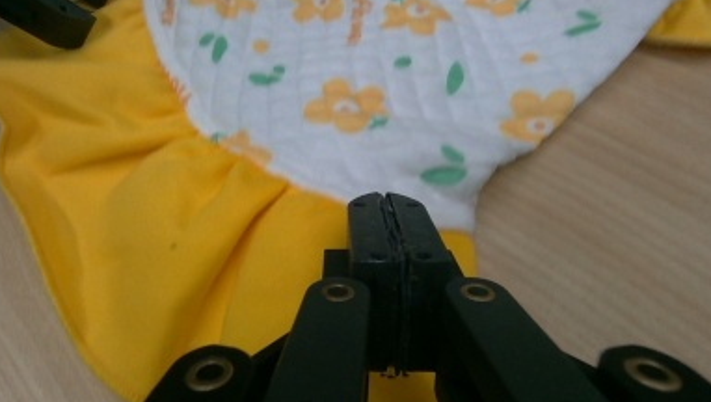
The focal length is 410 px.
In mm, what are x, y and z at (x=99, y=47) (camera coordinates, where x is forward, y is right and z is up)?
(175, -114, 68)

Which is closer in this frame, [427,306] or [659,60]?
[427,306]

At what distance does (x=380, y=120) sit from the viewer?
163 mm

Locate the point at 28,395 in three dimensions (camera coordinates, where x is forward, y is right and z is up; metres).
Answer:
(0.116, -0.097, -0.058)

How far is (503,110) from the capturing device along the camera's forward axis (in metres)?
0.16

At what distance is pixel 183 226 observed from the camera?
0.13 metres

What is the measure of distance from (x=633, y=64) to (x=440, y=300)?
16.6 centimetres

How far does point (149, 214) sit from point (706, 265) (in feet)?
0.58

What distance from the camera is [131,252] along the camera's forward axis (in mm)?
118

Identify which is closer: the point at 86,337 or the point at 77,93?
the point at 86,337

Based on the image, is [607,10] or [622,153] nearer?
[622,153]

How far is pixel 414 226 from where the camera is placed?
0.293 ft

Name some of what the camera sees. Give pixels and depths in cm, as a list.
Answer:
- yellow skirt [185, 220]: 12.8 cm

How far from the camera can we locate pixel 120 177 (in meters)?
0.15

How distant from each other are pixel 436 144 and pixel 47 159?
0.473 ft

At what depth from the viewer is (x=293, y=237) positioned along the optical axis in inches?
4.82

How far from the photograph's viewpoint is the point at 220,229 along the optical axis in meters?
0.12

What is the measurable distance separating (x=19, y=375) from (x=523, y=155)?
0.18m
